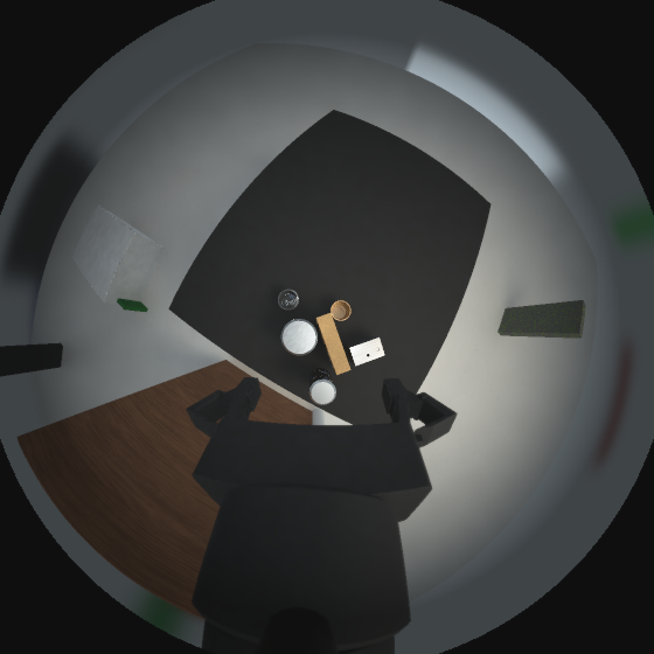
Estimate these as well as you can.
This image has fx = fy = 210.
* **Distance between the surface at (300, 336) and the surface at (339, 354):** 9 cm
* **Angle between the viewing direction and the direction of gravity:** 4°
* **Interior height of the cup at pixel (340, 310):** 4 cm
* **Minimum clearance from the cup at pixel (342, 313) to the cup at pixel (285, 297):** 8 cm
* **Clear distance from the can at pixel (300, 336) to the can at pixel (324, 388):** 5 cm
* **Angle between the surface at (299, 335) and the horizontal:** 0°
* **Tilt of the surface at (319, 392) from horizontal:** 0°
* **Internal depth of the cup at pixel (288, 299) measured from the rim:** 3 cm
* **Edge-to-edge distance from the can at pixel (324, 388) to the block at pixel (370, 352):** 6 cm
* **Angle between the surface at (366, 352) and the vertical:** 88°
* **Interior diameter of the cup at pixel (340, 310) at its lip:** 4 cm
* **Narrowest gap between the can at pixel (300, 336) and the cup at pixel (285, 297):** 3 cm
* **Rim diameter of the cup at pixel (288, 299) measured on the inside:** 4 cm
